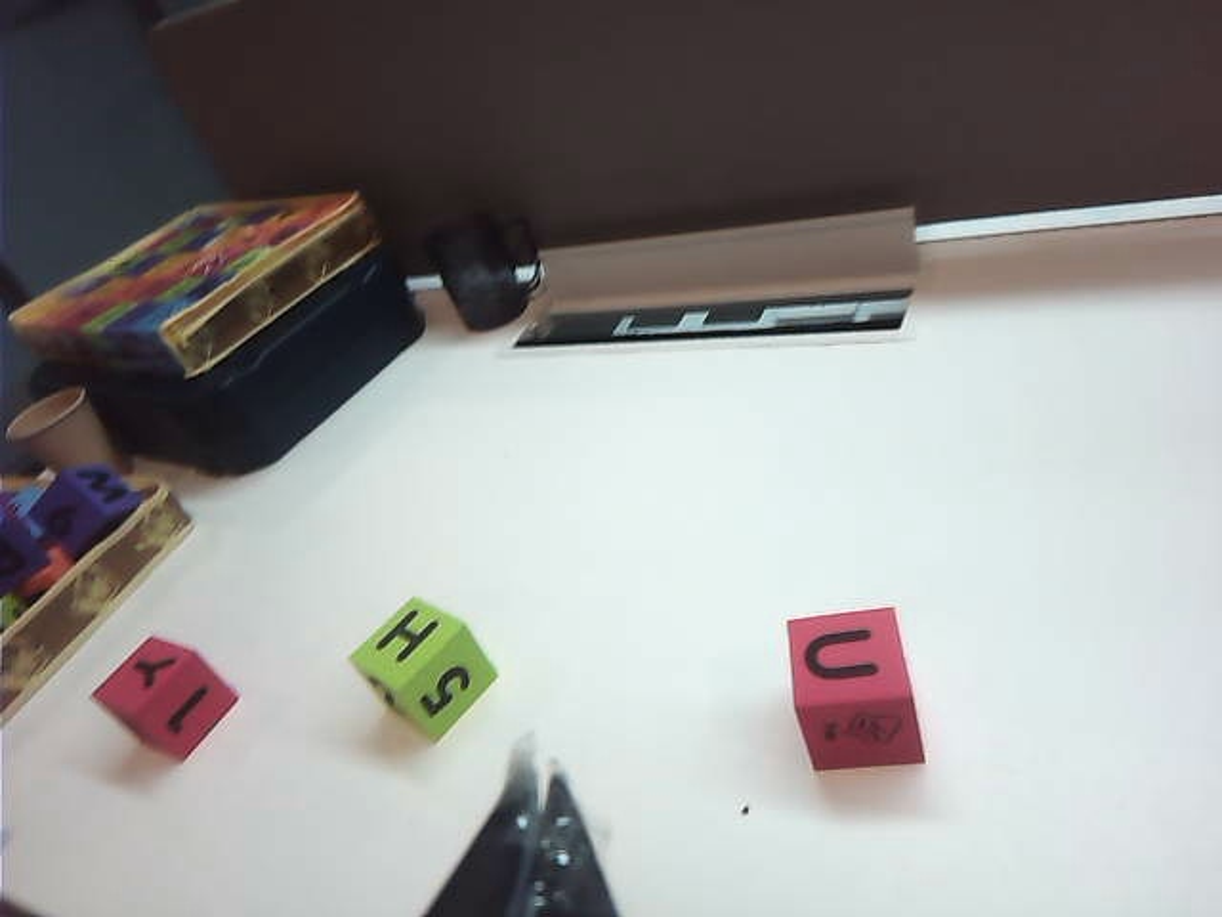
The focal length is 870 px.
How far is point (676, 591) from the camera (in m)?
0.526
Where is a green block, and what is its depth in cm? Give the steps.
Location: (422, 660)
Edge pixels: (385, 623), (469, 707)
Apparent size = √((469 − 385)² + (707 − 623)²) = 119 px
Physical size ≈ 6.8 cm
Depth = focal length × physical size / apparent size = 870 × 6.8 / 119 = 49.7 cm
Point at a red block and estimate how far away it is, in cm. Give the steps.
Location: (854, 705)
Edge pixels: (842, 614), (864, 766)
Apparent size = √((864 − 842)² + (766 − 614)²) = 154 px
Physical size ≈ 6.8 cm
Depth = focal length × physical size / apparent size = 870 × 6.8 / 154 = 38.4 cm
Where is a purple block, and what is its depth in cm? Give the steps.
Location: (86, 501)
Edge pixels: (55, 477), (108, 530)
Apparent size = √((108 − 55)² + (530 − 477)²) = 75 px
Physical size ≈ 5.8 cm
Depth = focal length × physical size / apparent size = 870 × 5.8 / 75 = 67.3 cm
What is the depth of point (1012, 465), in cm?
52.1
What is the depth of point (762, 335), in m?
0.728
